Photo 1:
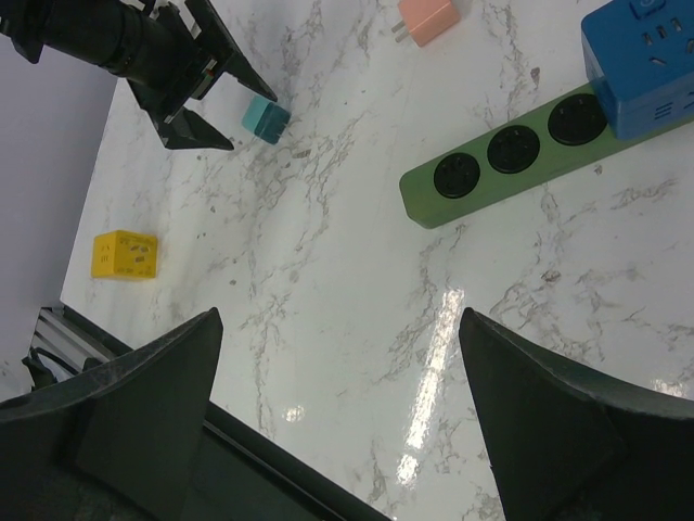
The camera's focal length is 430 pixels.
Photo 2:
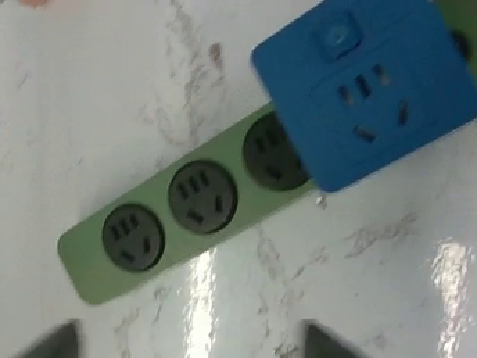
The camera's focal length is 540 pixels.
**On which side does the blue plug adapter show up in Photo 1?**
right

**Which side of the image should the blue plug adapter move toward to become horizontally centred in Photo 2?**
left

